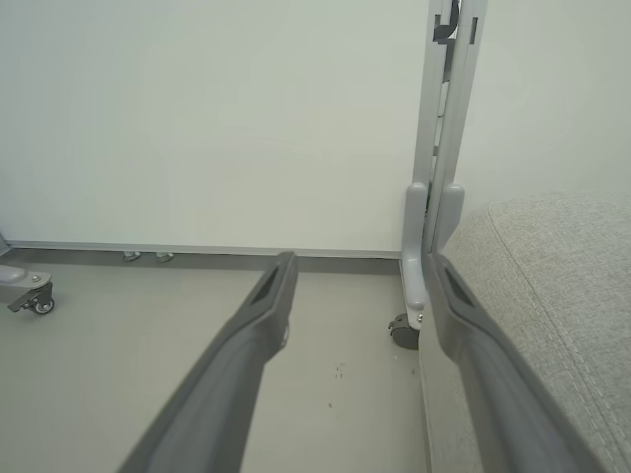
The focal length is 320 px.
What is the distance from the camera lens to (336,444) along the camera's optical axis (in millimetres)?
433

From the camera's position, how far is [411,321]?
0.527 metres

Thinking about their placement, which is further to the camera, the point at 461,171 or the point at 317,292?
the point at 317,292

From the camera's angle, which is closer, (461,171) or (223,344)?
(223,344)

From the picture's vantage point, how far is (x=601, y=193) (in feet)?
0.888

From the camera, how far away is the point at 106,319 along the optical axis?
67.3cm

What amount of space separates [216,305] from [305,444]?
33.8 centimetres

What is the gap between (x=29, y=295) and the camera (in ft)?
2.183

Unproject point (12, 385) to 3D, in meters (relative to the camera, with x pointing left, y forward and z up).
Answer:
(0.504, 0.560, -0.248)

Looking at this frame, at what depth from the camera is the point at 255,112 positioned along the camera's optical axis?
1.853 ft

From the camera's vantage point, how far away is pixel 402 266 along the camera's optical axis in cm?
62.8

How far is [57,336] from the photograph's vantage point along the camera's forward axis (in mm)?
643

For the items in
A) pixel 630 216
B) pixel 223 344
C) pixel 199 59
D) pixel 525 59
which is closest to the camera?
pixel 223 344

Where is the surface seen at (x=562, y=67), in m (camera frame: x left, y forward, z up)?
(-0.382, 0.453, 0.263)

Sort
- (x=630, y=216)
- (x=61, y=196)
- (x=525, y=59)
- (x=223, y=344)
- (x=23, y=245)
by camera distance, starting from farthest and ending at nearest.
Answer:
1. (x=23, y=245)
2. (x=61, y=196)
3. (x=525, y=59)
4. (x=630, y=216)
5. (x=223, y=344)

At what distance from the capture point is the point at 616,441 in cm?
12.3

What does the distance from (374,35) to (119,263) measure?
30.33 inches

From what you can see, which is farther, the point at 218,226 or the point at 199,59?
the point at 218,226

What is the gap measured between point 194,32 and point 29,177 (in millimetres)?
478

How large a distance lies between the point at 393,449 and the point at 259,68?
0.598 meters

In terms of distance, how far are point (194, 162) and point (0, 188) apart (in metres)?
0.452

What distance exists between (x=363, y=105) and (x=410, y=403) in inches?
18.75

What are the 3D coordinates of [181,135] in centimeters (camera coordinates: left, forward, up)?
(24.2, 60.5, 18.4)
